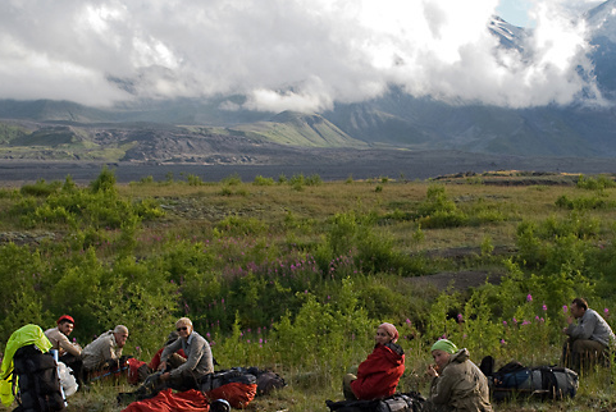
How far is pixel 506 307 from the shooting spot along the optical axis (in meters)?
13.0

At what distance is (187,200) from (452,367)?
93.8ft

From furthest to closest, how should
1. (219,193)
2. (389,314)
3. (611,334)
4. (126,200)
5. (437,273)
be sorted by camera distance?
1. (219,193)
2. (126,200)
3. (437,273)
4. (389,314)
5. (611,334)

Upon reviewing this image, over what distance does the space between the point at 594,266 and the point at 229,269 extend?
8633 millimetres

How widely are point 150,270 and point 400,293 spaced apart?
544 cm

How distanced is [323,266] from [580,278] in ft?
23.1

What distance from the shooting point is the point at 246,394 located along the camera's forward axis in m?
9.34

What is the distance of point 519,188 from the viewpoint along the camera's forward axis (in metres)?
47.2

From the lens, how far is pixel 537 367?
351 inches

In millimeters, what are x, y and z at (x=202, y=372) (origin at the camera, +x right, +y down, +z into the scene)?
(-1341, 2143, 9675)

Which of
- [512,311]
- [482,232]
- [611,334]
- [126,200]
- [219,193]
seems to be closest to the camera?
[611,334]

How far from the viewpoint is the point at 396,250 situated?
21.3 m

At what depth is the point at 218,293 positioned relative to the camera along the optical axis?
17.1m

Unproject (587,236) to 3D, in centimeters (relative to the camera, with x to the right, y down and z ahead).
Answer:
(846, 91, 2247)

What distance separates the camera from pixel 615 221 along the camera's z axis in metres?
24.0

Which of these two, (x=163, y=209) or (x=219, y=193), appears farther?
(x=219, y=193)

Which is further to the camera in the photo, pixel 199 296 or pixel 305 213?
pixel 305 213

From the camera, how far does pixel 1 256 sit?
1739 centimetres

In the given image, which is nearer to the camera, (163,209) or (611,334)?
(611,334)

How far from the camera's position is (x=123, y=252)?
68.2 feet

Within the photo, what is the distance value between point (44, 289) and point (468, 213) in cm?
1799

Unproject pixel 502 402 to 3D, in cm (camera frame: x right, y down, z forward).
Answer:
(233, 235, 883)

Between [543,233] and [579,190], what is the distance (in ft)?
76.3
